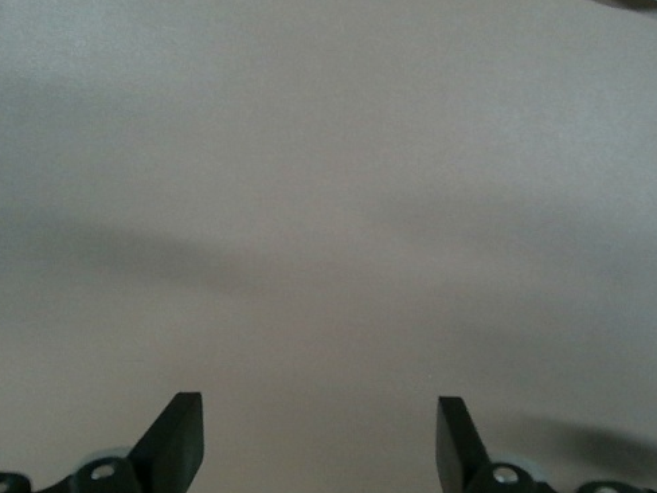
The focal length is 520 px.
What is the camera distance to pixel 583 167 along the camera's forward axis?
0.32m

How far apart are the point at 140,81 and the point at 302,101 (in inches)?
3.76

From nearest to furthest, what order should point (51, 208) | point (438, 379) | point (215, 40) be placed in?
point (215, 40), point (51, 208), point (438, 379)

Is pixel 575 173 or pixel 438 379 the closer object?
pixel 575 173

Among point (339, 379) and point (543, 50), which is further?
point (339, 379)

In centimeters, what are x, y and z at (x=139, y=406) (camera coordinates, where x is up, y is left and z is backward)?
(-10.7, 12.6, -35.5)

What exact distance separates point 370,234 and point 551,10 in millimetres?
174

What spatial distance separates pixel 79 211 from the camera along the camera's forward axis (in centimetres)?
32.4

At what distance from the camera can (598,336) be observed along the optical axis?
350 mm

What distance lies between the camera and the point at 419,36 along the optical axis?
303 millimetres

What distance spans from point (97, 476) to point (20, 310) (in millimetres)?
270

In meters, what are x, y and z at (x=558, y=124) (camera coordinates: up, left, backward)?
(0.076, -0.144, -0.316)

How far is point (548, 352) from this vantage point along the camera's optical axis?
353 mm

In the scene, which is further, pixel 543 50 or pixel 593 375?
pixel 593 375

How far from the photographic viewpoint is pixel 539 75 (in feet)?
1.01

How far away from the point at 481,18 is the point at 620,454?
0.32 meters

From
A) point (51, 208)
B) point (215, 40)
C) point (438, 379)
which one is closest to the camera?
point (215, 40)

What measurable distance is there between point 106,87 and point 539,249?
28.5 centimetres

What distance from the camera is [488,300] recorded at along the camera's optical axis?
343mm

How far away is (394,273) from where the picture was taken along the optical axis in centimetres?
33.7

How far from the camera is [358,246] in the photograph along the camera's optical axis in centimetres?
33.2

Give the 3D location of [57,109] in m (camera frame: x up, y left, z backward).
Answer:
(0.081, 0.159, -0.310)

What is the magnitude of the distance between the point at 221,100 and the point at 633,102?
10.03 inches
